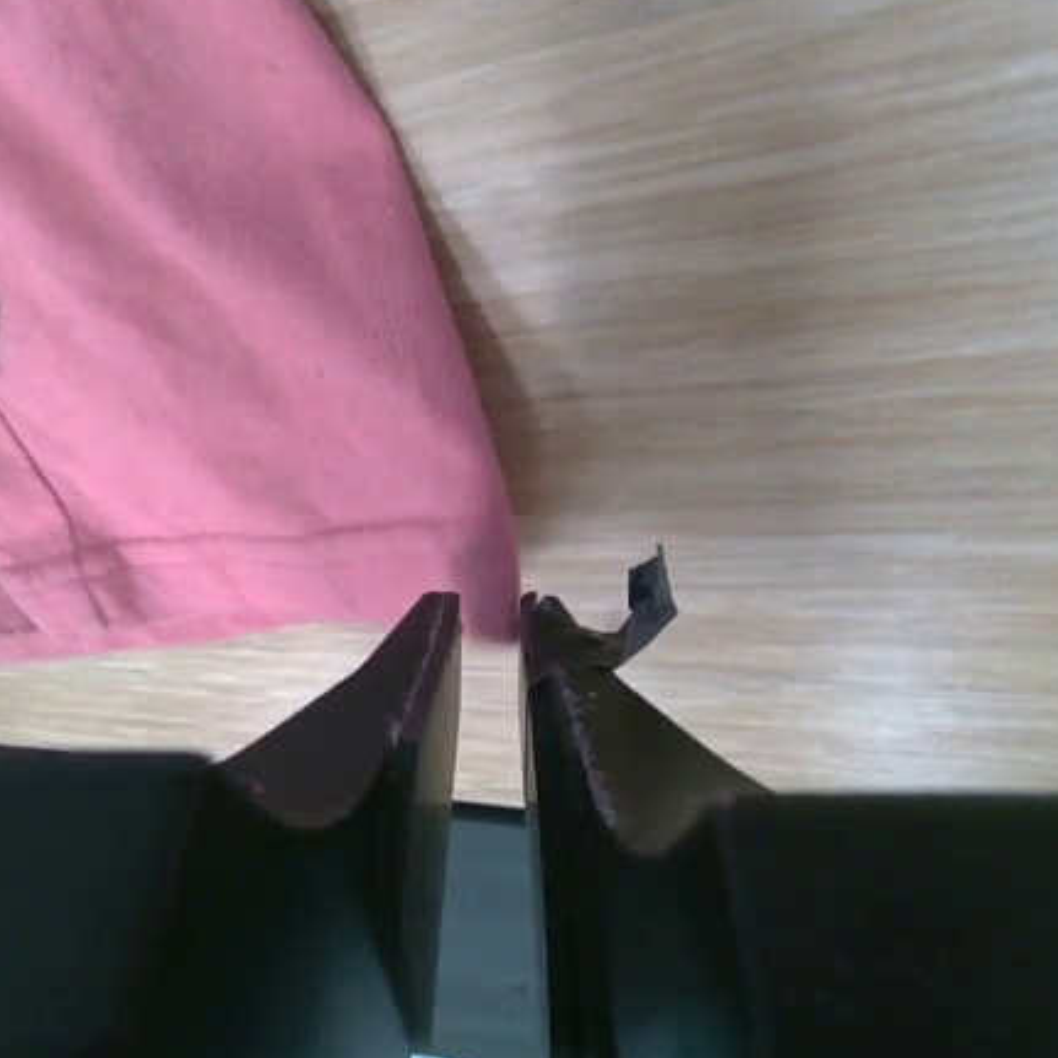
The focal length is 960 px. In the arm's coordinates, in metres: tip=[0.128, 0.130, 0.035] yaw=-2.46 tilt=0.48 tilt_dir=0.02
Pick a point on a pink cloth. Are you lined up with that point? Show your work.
Pink cloth: at (89, 354)
Spot straight below the gripper: (533, 539)
Error right in the image ≈ -0.083 m
Error up in the image ≈ 0.023 m
Image right, in the arm's axes = (cos(yaw), sin(yaw)) = (cos(-2.46), sin(-2.46)) = (-0.777, -0.630)
Image up, in the arm's axes = (-sin(yaw), cos(yaw)) = (0.630, -0.777)
Move = error right * image right + error up * image up = -0.083 * (-0.777, -0.630) + 0.023 * (0.630, -0.777) = (0.079, 0.034) m
Target = tip + move = (0.128, 0.130) + (0.079, 0.034) = (0.207, 0.164) m
Distance to move = sqrt(0.079^2 + 0.034^2) = 0.086 m
Lined up (within 0.02 m)? 0.086 >= 0.02, so no
